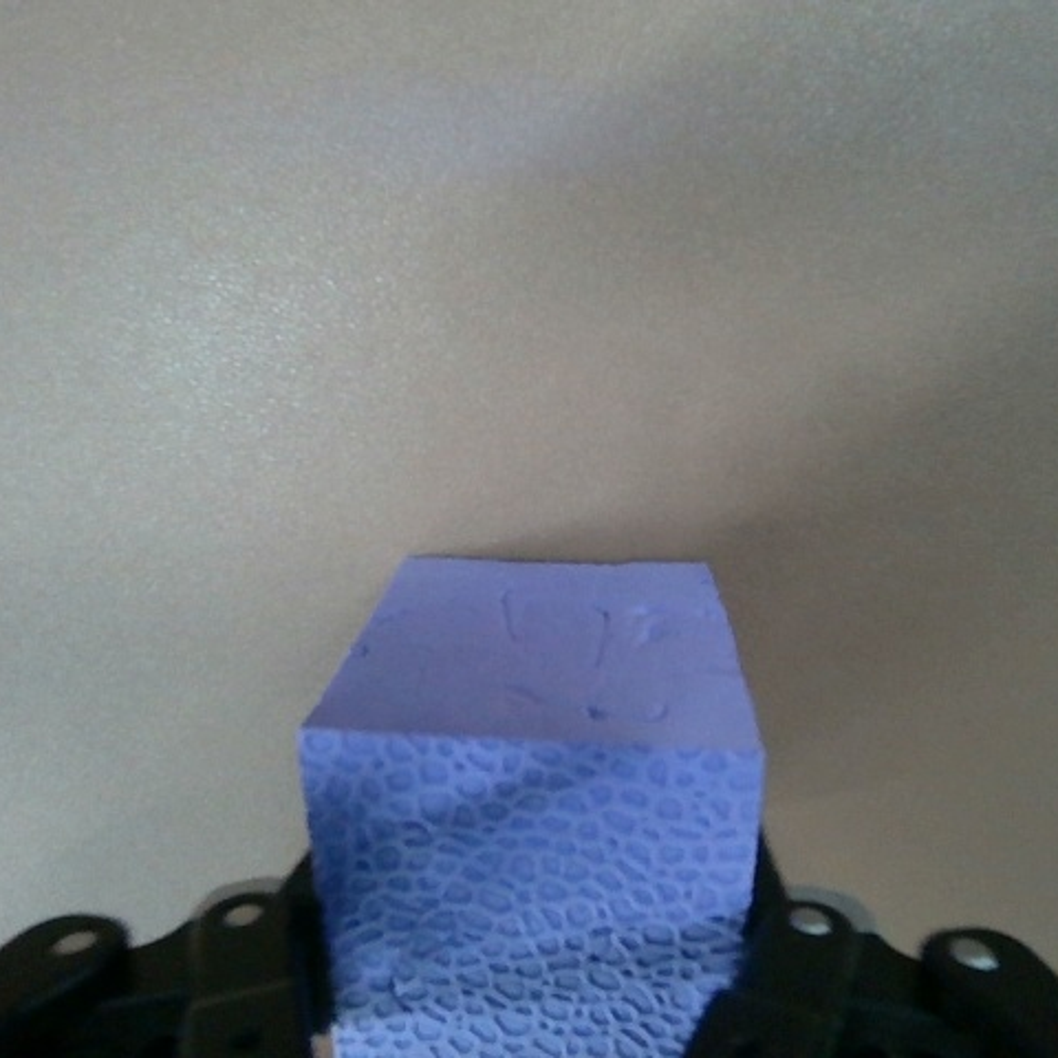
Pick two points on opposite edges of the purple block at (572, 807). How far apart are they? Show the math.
Physical size ≈ 6.0 cm
Edges: (307, 807), (759, 807)
Apparent size = 759 - 307 = 452 px
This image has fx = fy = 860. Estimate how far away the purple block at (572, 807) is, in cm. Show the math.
Depth = focal length × physical size / apparent size = 860 × 6.0 / 452 = 11.4 cm
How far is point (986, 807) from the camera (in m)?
0.180
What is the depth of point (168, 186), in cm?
14.2
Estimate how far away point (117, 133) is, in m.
0.140
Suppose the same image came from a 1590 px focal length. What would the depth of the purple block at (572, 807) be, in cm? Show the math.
Depth = focal length × physical size / apparent size = 1590 × 6.0 / 452 = 21.1 cm
